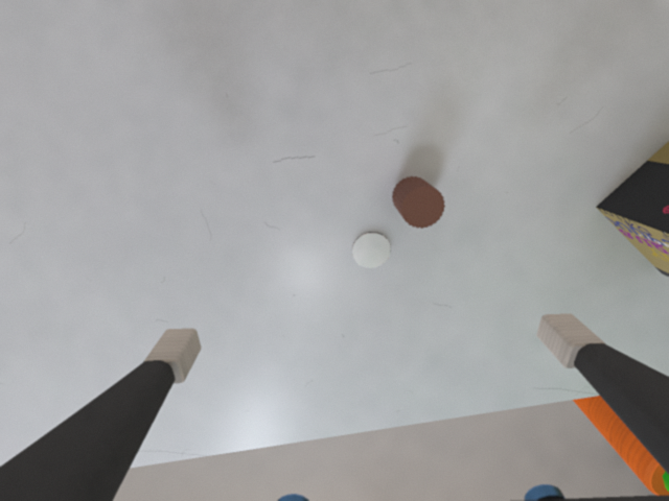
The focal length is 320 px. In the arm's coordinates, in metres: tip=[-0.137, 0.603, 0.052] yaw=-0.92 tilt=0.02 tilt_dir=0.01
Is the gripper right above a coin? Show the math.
Coin: at (371, 249)
Going straight down, the gripper lands at: (349, 234)
Gap right in the image ≈ 0.012 m
Gap up in the image ≈ -0.009 m
Image right, in the arm's axes = (cos(yaw), sin(yaw)) = (cos(-0.92), sin(-0.92)) = (0.606, -0.796)
Image up, in the arm's axes = (-sin(yaw), cos(yaw)) = (0.796, 0.606)
Move = gap right × image right + gap up × image up = 0.012 × (0.606, -0.796) + (-0.009) × (0.796, 0.606) = (0.000, -0.015) m
New position = tip + move = (-0.137, 0.603) + (0.000, -0.015) = (-0.137, 0.588) m
Length of the move = √(0.000² + (-0.015)²) = 0.015 m
Lined up (within 0.02 m)? 0.015 < 0.02, so yes
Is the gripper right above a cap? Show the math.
Cap: at (418, 201)
Going straight down, the gripper lands at: (349, 234)
Gap right in the image ≈ 0.032 m
Gap up in the image ≈ 0.025 m
Image right, in the arm's axes = (cos(yaw), sin(yaw)) = (cos(-0.92), sin(-0.92)) = (0.606, -0.796)
Image up, in the arm's axes = (-sin(yaw), cos(yaw)) = (0.796, 0.606)
Move = gap right × image right + gap up × image up = 0.032 × (0.606, -0.796) + 0.025 × (0.796, 0.606) = (0.039, -0.010) m
New position = tip + move = (-0.137, 0.603) + (0.039, -0.010) = (-0.098, 0.593) m
Length of the move = √(0.039² + (-0.010)²) = 0.040 m
Lined up (within 0.02 m)? 0.040 ≥ 0.02, so no
